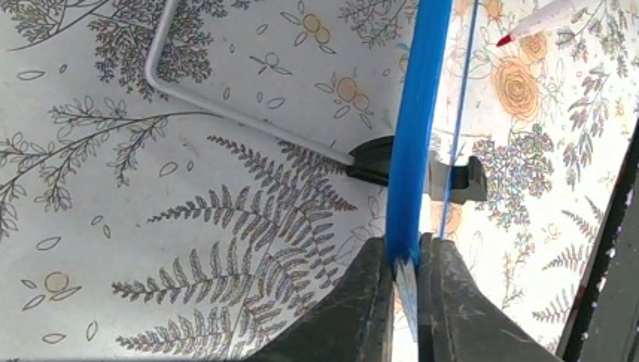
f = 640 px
Q1. what depth is point (322, 173) at
(A) 0.308 m
(B) 0.669 m
(C) 0.142 m
(D) 0.065 m
A1. A

Q2. what depth is point (105, 176) at
(A) 0.172 m
(B) 0.393 m
(C) 0.593 m
(D) 0.260 m
A2. D

Q3. what depth is point (478, 268) at
(A) 0.347 m
(B) 0.078 m
(C) 0.164 m
A3. A

Q4. what depth is point (420, 76) at
(A) 0.187 m
(B) 0.302 m
(C) 0.116 m
(D) 0.487 m
A4. C

Q5. what depth is point (128, 134) at
(A) 0.267 m
(B) 0.558 m
A5. A

Q6. what depth is point (638, 331) at
(A) 0.635 m
(B) 0.990 m
(C) 0.407 m
A6. C

